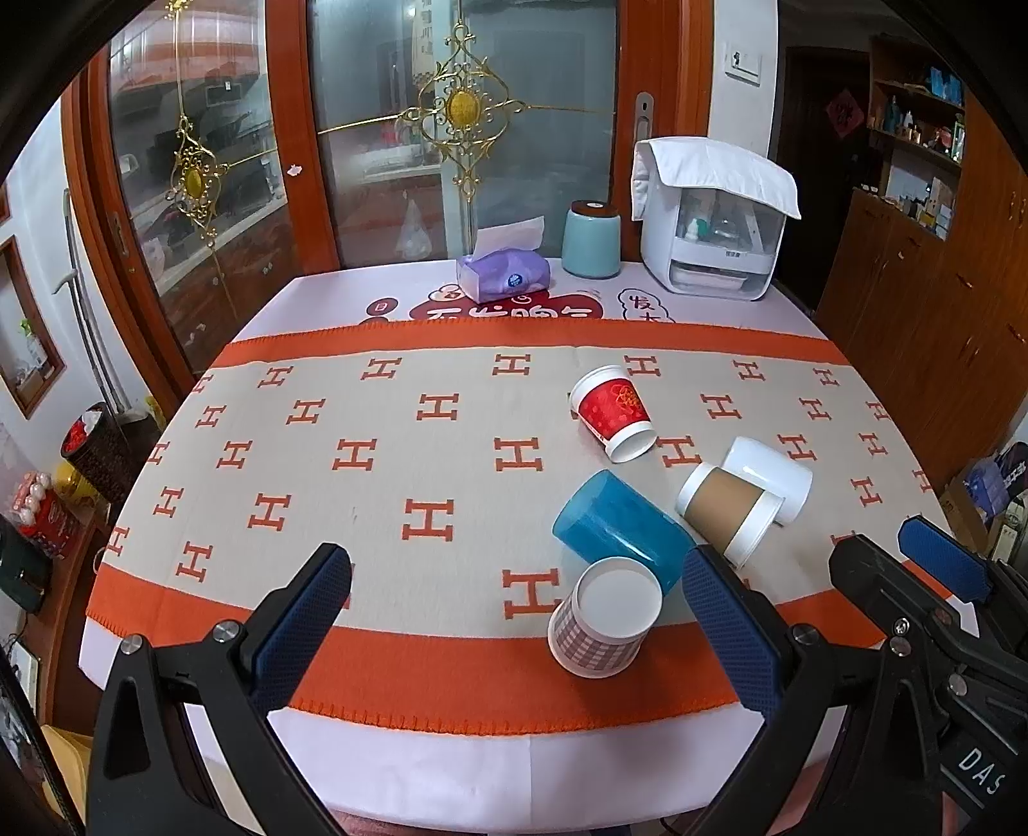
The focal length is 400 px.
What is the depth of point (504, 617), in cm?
28.3
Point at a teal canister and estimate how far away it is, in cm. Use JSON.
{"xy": [590, 253], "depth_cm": 64.8}
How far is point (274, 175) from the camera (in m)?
0.64
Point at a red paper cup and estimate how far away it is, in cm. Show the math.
Location: (604, 399)
Edges: (589, 372), (636, 456)
Size in the image = √((636 − 589)² + (456 − 372)²) = 96 px
True size ≈ 9.6 cm
Depth = focal length × true size / size in the image = 400 × 9.6 / 96 = 40.0 cm
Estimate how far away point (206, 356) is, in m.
1.12
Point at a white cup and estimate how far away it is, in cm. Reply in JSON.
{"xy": [755, 462], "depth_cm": 31.9}
